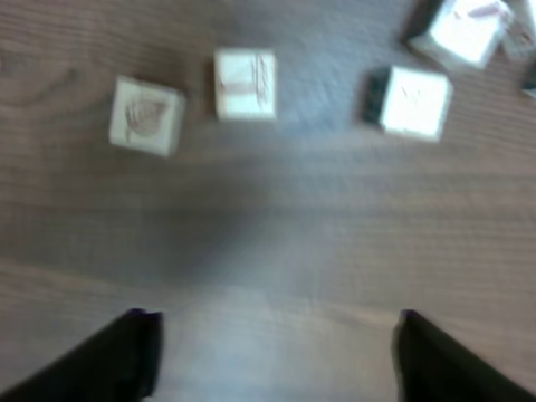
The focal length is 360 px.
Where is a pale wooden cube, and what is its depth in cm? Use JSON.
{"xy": [411, 94], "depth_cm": 18.2}
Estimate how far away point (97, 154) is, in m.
0.208
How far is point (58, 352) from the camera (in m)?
0.240
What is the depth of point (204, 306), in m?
0.238
